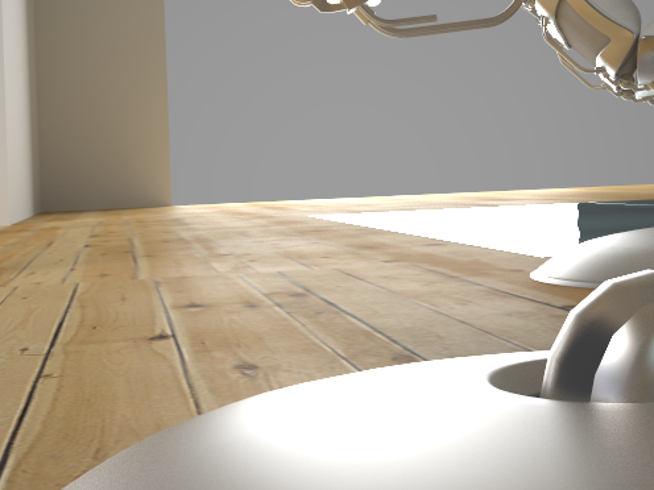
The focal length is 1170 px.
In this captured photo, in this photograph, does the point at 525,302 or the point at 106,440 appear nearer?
the point at 106,440

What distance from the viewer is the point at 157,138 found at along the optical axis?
6.82 m

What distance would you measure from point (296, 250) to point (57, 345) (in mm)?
1273

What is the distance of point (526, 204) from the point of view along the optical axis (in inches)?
180

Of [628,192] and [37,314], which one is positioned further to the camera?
[628,192]

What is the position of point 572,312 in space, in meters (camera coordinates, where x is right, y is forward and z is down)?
(0.10, 0.50, 0.03)

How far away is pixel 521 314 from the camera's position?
1242mm

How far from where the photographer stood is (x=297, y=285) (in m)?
1.67

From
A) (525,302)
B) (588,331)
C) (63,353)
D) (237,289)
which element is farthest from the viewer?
(237,289)

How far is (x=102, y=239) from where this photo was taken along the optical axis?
128 inches

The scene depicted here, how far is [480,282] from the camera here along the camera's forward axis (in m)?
1.60

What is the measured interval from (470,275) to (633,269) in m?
0.31

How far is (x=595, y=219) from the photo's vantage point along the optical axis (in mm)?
3193

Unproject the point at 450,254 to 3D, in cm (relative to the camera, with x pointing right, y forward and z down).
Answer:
(22, 212, 2)

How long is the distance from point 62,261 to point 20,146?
10.2 ft

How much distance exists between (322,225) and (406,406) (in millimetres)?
3019

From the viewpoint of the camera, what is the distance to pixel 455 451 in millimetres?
413

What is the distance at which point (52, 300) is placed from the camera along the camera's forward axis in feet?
5.23

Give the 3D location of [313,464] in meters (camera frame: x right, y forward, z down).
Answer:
(0.00, 0.42, 0.08)

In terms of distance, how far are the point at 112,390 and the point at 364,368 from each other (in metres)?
0.20

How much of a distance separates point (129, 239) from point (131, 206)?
3686mm

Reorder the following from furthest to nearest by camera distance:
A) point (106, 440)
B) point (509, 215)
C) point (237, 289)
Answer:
1. point (509, 215)
2. point (237, 289)
3. point (106, 440)

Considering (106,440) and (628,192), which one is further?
(628,192)
